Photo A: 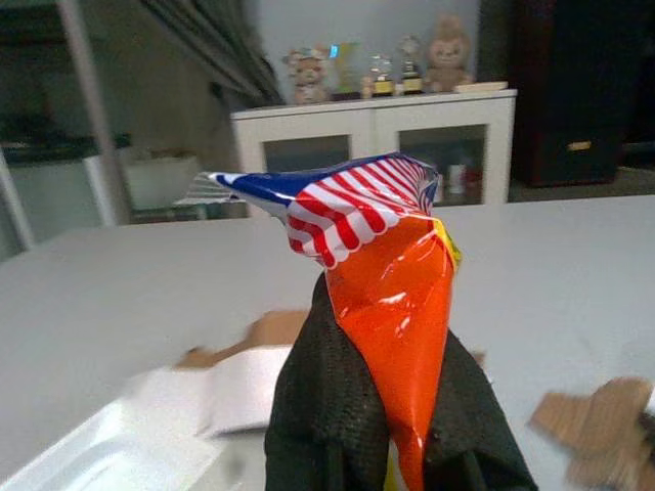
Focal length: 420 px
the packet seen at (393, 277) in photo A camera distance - 7 cm.
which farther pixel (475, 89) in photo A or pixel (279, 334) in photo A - Pixel (475, 89) in photo A.
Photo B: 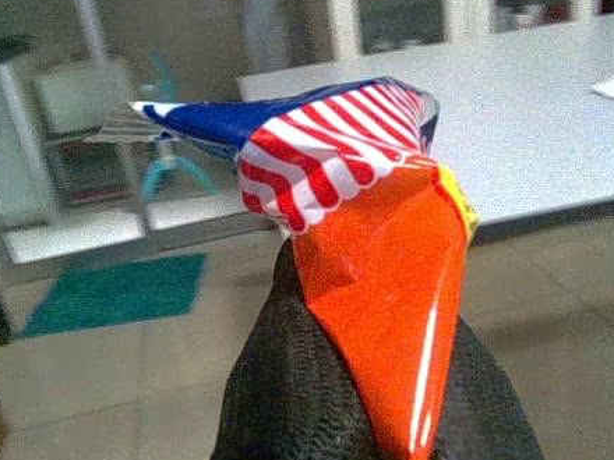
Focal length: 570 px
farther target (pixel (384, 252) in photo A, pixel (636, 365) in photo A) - Pixel (636, 365) in photo A.
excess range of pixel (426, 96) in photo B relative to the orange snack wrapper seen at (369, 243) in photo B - 4 cm.
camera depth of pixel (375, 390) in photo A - 6 cm.
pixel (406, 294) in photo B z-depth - 7 cm.
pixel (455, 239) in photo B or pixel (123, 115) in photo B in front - Pixel (455, 239) in photo B.
